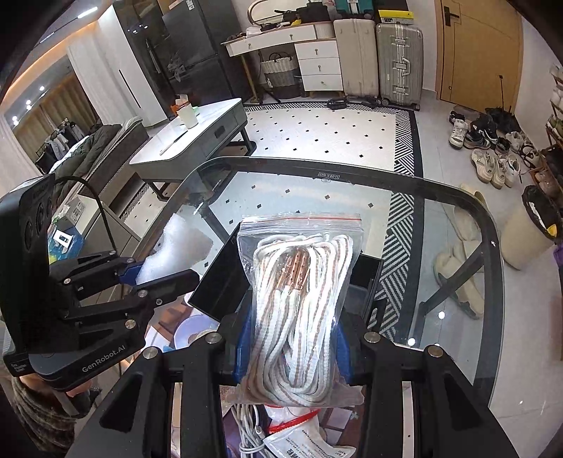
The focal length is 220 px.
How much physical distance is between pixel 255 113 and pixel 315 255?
6.349 feet

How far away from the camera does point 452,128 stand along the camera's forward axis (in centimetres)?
109.1

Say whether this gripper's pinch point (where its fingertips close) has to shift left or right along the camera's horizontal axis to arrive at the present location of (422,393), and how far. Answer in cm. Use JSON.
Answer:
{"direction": "right", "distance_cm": 4.6}

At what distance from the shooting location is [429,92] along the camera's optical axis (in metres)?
1.371

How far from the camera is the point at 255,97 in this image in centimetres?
181.3

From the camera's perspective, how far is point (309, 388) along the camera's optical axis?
8.3cm

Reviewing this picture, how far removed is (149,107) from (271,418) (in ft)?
11.524

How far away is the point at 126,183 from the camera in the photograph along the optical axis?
4.466 ft

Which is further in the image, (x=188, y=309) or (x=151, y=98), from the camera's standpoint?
(x=151, y=98)

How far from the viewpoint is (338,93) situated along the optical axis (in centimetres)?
150.5

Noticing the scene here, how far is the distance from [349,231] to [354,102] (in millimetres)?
1802

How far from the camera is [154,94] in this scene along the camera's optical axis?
1910mm

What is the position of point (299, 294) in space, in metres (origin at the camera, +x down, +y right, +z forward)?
(0.025, 0.004, 0.105)

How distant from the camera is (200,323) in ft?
0.897

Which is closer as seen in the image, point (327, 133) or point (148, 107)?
point (327, 133)

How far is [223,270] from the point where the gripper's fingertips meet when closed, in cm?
15.6

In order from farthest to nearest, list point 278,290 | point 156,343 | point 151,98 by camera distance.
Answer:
1. point 151,98
2. point 156,343
3. point 278,290

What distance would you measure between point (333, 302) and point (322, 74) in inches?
74.43

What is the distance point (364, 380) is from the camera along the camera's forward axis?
0.065 metres

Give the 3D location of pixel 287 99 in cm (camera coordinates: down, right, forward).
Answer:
(-135.2, -4.0, 169.9)

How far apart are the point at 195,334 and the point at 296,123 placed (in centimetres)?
149.2

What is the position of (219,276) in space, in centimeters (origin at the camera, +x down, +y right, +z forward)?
(4.1, -8.9, 25.4)

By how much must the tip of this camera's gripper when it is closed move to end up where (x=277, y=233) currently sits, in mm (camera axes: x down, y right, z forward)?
(-43, -10, 2)

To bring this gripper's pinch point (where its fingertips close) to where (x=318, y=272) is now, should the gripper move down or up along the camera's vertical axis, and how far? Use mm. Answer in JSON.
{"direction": "up", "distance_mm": 22}

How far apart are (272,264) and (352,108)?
171.3 centimetres

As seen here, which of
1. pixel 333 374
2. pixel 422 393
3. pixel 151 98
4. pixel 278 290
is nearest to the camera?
pixel 422 393

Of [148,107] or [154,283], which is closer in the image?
[154,283]
